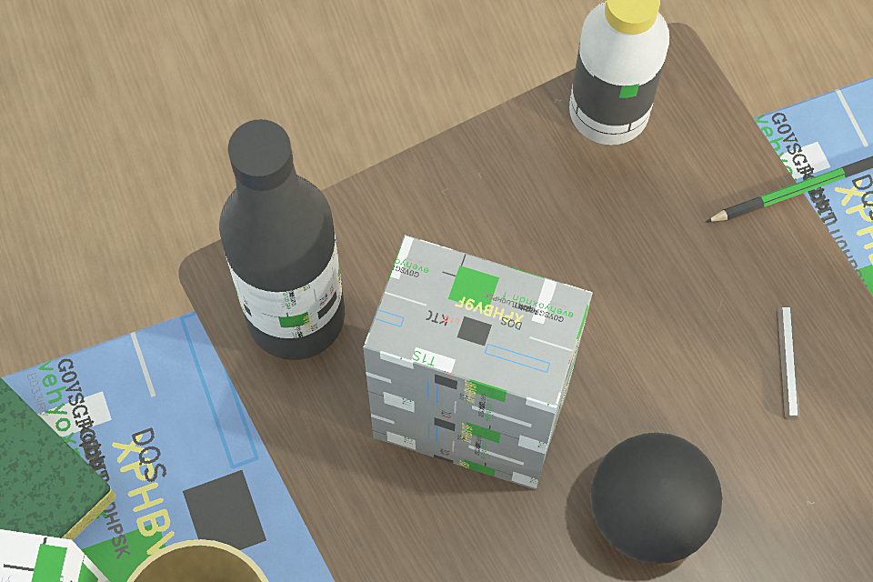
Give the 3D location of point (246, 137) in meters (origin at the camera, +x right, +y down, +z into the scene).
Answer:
(-0.091, -0.073, 0.805)

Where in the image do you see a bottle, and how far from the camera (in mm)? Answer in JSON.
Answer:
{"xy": [618, 69], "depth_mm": 971}

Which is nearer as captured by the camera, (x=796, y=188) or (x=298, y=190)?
(x=298, y=190)

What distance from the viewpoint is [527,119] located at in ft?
3.497

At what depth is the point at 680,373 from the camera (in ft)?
3.302

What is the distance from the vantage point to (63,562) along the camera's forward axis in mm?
801

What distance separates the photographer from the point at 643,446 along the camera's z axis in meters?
0.924

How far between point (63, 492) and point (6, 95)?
1.243m

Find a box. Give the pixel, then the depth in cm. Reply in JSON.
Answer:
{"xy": [472, 360], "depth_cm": 83.3}

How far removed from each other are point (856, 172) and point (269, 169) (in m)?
0.422

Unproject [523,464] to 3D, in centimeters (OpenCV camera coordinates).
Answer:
(4.8, 9.6, 93.8)

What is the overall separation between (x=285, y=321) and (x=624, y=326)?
0.693 feet

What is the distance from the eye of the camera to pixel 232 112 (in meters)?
2.092

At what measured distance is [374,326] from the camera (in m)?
0.839

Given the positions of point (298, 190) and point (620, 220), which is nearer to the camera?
point (298, 190)

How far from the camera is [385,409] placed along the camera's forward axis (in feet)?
3.041

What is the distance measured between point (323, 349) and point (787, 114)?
0.331m

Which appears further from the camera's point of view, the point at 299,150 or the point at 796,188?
the point at 299,150

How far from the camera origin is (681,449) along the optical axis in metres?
0.923
